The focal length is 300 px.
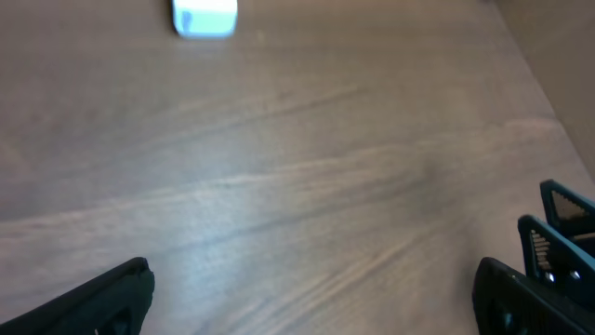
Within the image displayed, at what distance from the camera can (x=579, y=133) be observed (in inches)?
30.54

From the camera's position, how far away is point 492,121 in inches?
26.78

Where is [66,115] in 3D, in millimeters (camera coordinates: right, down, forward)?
(-279, -63, 359)

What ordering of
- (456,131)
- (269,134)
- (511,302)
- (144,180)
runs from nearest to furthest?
(511,302), (144,180), (269,134), (456,131)

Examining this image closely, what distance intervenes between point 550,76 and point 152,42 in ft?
3.168

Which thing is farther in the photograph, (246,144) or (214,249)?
(246,144)

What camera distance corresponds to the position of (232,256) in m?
0.380

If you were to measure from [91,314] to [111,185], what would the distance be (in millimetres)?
331

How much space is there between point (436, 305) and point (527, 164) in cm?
43.3

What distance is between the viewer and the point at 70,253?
0.318 meters

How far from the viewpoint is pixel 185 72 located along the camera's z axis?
0.436 metres

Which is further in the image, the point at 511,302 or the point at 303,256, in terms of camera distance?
the point at 303,256

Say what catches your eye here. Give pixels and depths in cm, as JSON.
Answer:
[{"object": "scanner", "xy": [205, 17], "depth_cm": 43.4}]

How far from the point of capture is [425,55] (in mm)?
665

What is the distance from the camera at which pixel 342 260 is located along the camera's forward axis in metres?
0.434

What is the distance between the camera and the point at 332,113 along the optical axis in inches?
20.17

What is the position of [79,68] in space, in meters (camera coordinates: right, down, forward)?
(-0.281, -0.128, 0.382)

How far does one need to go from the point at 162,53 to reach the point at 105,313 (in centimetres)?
43.5
